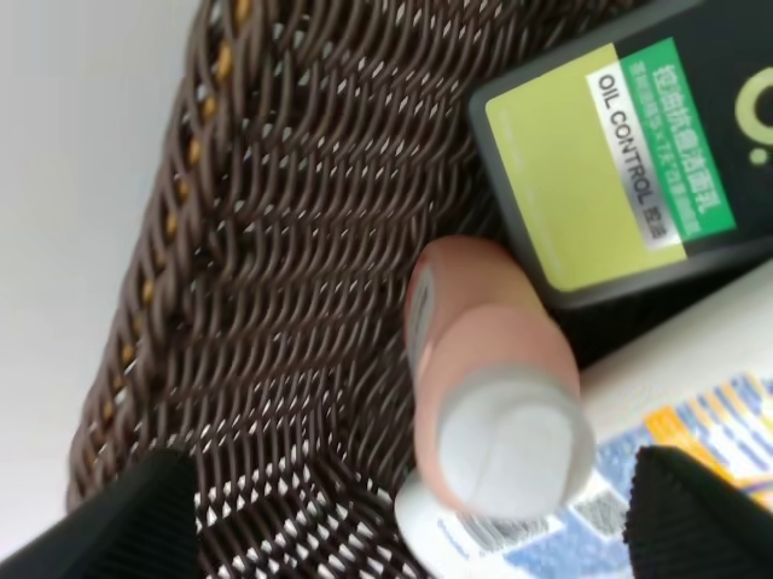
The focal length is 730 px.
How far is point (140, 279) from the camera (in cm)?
18.0
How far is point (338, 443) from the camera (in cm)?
26.8
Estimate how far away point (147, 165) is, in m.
0.246
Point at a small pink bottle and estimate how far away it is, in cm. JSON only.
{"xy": [505, 446], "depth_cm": 11.8}
